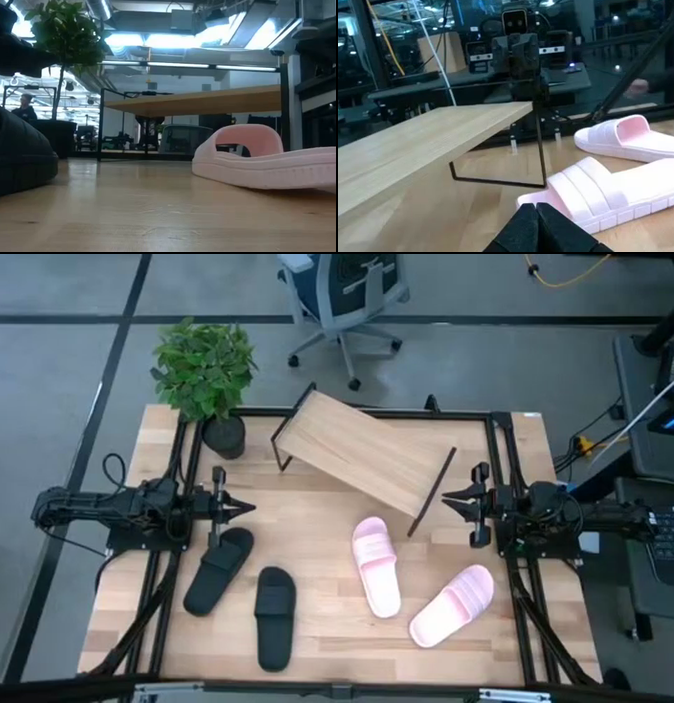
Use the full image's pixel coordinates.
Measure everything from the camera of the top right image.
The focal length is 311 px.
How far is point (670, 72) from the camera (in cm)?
72.4
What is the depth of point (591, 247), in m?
0.070
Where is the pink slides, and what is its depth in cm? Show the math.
Pixel: (625, 187)
Opposite edges: (598, 161), (620, 223)
Size in the image = √((620 − 598)² + (223 − 161)²) = 66 px
Physical size ≈ 8.6 cm
Depth = focal length × physical size ÷ size in the image = 311 × 8.6 ÷ 66 = 40.5 cm
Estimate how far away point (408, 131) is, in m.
0.435
